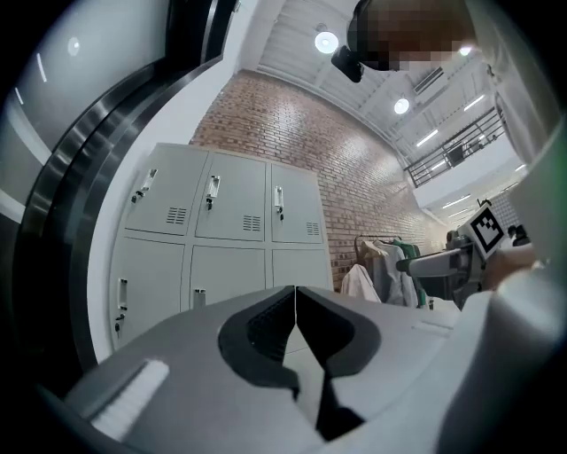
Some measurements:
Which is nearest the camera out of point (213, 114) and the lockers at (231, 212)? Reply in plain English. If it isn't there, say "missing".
Looking at point (213, 114) and the lockers at (231, 212), what sits nearer the lens is the lockers at (231, 212).
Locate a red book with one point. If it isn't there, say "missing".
missing
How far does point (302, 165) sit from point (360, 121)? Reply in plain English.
Taking depth into account, point (360, 121) and point (302, 165) are 11 ft apart.
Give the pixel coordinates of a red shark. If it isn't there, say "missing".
missing
